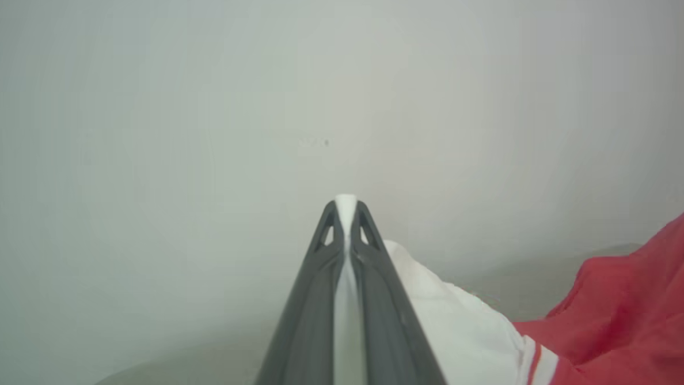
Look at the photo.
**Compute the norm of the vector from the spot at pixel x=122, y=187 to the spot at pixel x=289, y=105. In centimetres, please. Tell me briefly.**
Best guess: 29.9 centimetres.

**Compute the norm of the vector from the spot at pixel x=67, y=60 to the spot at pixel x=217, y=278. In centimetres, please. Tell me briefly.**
Best guess: 40.5 centimetres.

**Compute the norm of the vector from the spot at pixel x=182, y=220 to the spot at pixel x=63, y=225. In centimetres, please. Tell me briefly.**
Best guess: 18.0 centimetres.

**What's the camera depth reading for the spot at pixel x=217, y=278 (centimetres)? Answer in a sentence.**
It's about 49.6 centimetres away.

